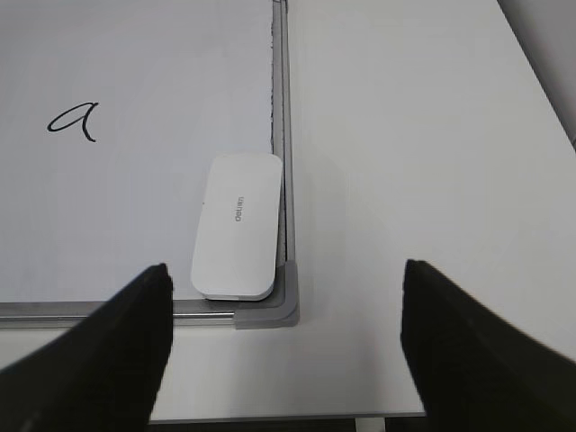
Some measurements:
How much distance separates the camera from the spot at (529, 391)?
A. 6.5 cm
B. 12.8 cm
A
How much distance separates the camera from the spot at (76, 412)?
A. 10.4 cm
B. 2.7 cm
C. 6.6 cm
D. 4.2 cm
C
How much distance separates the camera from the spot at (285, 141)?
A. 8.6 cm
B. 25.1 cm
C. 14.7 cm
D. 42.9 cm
D
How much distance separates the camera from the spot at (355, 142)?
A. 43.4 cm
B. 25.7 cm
A
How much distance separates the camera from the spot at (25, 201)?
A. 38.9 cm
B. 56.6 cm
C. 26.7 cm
A
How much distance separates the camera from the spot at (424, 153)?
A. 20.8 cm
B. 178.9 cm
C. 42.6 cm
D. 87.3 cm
C
